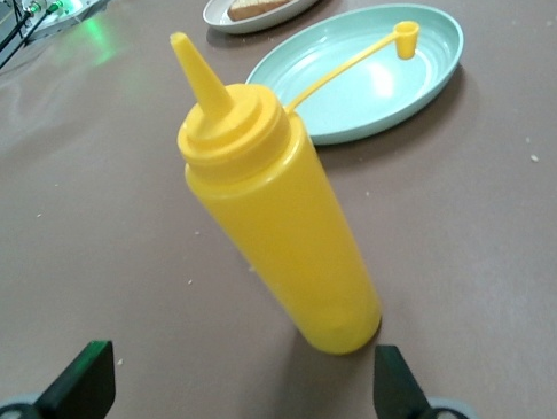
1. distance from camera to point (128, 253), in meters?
0.366
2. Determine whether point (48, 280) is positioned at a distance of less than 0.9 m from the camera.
Yes.
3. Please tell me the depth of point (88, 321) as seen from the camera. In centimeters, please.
32.9
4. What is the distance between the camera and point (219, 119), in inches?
5.6
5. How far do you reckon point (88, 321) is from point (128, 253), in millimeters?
62
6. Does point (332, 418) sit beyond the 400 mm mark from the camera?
No.
